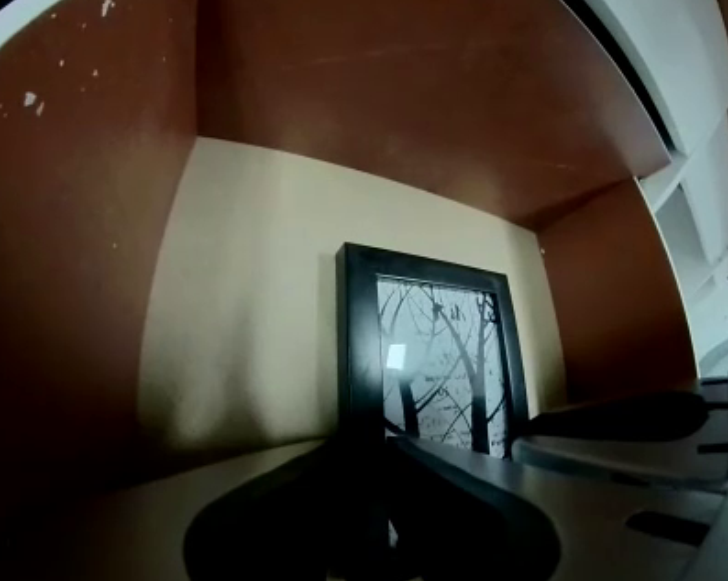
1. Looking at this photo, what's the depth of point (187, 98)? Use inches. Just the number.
3.7
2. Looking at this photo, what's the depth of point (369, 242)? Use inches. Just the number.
5.8
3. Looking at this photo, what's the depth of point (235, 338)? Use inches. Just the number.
4.1
